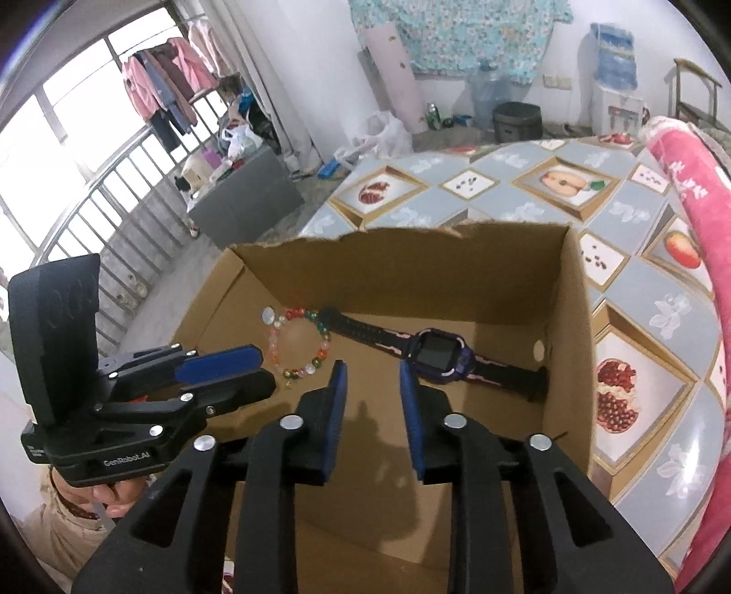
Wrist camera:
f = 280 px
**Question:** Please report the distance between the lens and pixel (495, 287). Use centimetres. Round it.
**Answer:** 19 centimetres.

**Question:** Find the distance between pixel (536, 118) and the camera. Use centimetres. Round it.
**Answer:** 102 centimetres.

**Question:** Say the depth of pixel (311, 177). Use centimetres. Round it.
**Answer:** 168 centimetres.

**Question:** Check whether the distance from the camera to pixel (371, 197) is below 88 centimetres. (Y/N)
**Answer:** Y.

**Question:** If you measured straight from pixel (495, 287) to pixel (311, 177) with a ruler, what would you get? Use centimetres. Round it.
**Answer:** 175 centimetres.

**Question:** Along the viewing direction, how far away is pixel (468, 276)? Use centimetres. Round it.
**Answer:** 19 centimetres.

